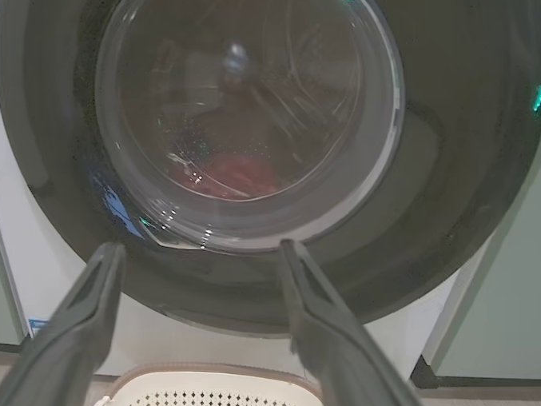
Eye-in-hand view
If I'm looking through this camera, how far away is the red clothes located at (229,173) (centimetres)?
Around 47.9 centimetres.

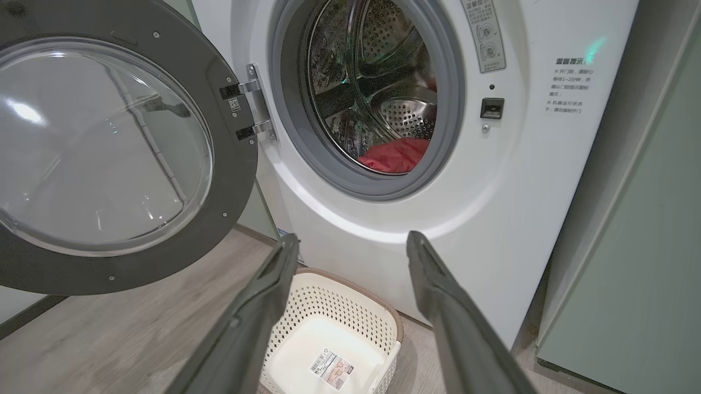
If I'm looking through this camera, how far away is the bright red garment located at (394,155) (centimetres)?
Around 60.9 centimetres.

